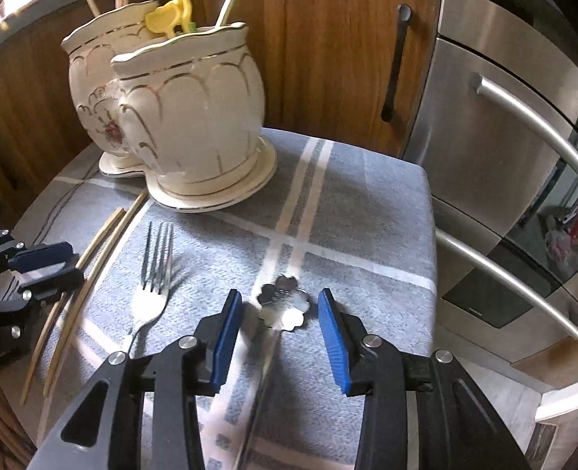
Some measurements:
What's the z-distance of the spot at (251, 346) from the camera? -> 0.112 m
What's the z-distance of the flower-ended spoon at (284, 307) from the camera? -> 0.122 m
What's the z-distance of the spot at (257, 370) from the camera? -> 0.105 m
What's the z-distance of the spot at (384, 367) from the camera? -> 0.065 m
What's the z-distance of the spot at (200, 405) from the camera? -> 0.091 m
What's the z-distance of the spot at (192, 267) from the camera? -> 0.140 m
